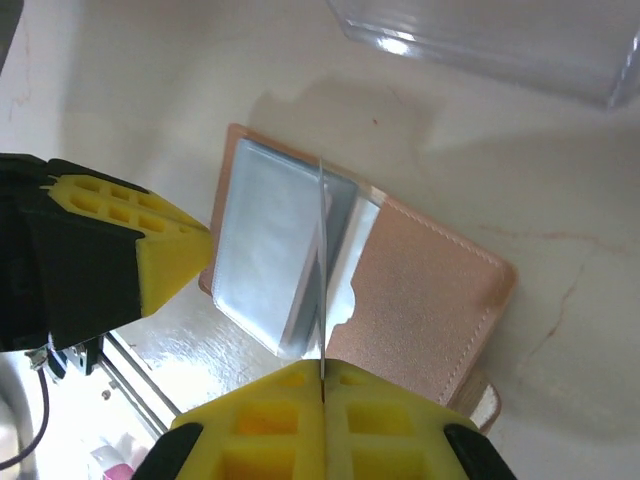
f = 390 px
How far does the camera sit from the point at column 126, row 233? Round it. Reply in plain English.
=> That's 14 centimetres.
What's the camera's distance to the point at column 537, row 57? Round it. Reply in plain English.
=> About 12 centimetres.
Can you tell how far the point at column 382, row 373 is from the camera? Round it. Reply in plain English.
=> Approximately 16 centimetres.
